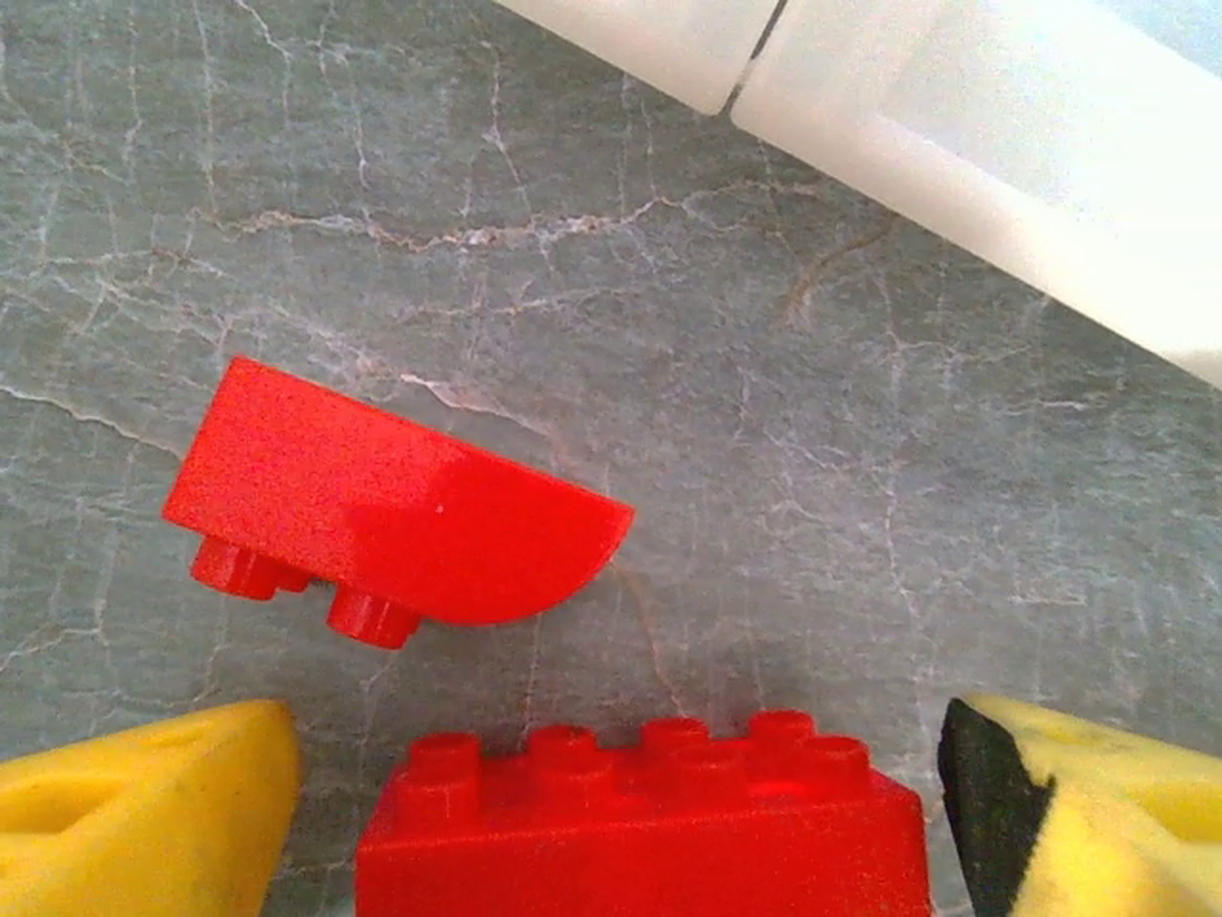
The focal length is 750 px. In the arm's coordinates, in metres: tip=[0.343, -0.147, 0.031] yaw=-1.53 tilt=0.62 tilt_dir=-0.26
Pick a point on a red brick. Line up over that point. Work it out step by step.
Red brick: pixel (640, 830)
Going straight down, the gripper lands at: (611, 738)
Gap right in the picture: about 0.000 m
Gap up in the picture: about -0.006 m
Picture right, in the arm's axes = (cos(yaw), sin(yaw)) = (cos(-1.53), sin(-1.53)) = (0.041, -0.999)
Picture up, in the arm's axes = (-sin(yaw), cos(yaw)) = (0.999, 0.041)
Move = gap right * picture right + gap up * picture up = 0.000 * (0.041, -0.999) + (-0.006) * (0.999, 0.041) = (-0.006, 0.000) m
Target = tip + move = (0.343, -0.147) + (-0.006, 0.000) = (0.337, -0.147) m
Distance to move = sqrt((-0.006)^2 + 0.000^2) = 0.006 m
Lined up before the move (within 0.02 m)? 0.006 < 0.02, so yes
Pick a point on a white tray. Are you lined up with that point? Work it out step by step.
White tray: pixel (995, 115)
Going straight down, the gripper lands at: (611, 738)
Gap right in the picture: about 0.043 m
Gap up in the picture: about 0.074 m
Picture right, in the arm's axes = (cos(yaw), sin(yaw)) = (cos(-1.53), sin(-1.53)) = (0.041, -0.999)
Picture up, in the arm's axes = (-sin(yaw), cos(yaw)) = (0.999, 0.041)
Move = gap right * picture right + gap up * picture up = 0.043 * (0.041, -0.999) + 0.074 * (0.999, 0.041) = (0.076, -0.040) m
Target = tip + move = (0.343, -0.147) + (0.076, -0.040) = (0.419, -0.187) m
Distance to move = sqrt(0.076^2 + (-0.040)^2) = 0.086 m
Lined up (within 0.02 m)? 0.086 >= 0.02, so no
